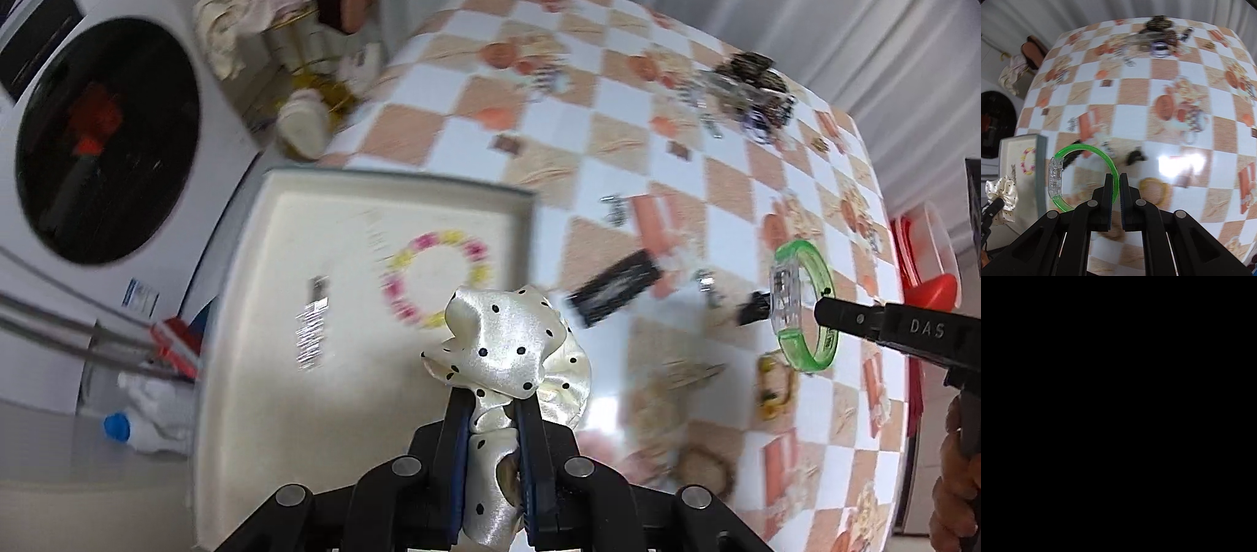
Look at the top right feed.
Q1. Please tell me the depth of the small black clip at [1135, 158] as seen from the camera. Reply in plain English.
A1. The small black clip at [1135, 158] has a depth from the camera of 0.224m.

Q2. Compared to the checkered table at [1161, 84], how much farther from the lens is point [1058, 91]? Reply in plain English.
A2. The range offset of point [1058, 91] beyond the checkered table at [1161, 84] is 0.069m.

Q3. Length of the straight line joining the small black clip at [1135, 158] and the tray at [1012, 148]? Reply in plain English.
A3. Between the small black clip at [1135, 158] and the tray at [1012, 148], the distance is 0.383m.

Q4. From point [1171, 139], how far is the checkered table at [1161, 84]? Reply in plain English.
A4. Taking depth into account, point [1171, 139] and the checkered table at [1161, 84] are 0.115m apart.

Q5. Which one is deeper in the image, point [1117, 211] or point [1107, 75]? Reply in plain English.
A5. As for point [1107, 75] and point [1117, 211], the farther away is point [1107, 75].

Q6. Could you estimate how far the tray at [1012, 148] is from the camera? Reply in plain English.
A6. The tray at [1012, 148] appears at a camera distance of 0.316m.

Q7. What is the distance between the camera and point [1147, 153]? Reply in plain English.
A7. The camera is separated from point [1147, 153] by 0.220m.

